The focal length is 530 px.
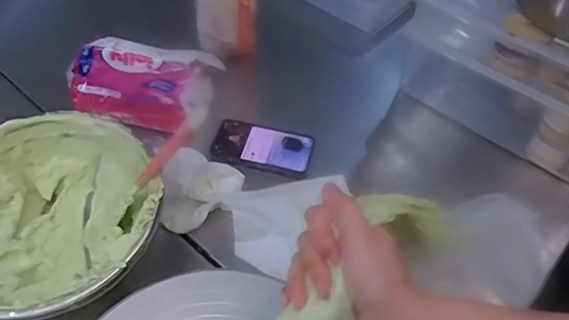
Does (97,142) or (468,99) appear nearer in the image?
(97,142)

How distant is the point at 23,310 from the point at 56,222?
19.0 cm

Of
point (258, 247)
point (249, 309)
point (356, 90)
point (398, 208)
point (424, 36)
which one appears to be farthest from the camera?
point (356, 90)

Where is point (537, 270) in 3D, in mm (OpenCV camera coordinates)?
(327, 143, 689)

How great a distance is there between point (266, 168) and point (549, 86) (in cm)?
39.0

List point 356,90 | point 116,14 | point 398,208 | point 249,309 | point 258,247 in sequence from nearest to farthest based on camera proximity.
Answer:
point 398,208
point 249,309
point 258,247
point 356,90
point 116,14

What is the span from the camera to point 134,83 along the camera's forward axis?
2.555 ft

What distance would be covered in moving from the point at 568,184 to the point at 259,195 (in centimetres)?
43.8

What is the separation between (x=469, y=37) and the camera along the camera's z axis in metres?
0.71

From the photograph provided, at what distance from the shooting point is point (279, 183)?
0.75 meters

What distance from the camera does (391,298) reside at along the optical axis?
0.33 m

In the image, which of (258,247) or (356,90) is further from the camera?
(356,90)

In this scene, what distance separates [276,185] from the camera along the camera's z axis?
745mm

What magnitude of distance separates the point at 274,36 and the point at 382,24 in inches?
7.57

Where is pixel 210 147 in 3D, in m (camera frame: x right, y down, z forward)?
(-0.110, -0.019, 0.785)

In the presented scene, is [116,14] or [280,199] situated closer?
[280,199]

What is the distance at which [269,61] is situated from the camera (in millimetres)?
940

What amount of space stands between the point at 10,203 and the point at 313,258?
0.49 m

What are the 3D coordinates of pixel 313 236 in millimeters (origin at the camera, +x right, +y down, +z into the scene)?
(20, 52, 366)

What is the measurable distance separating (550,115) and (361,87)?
317 mm

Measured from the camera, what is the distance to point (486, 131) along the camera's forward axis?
0.80 metres

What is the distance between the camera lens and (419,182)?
0.79 metres

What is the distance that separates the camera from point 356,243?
34.5cm
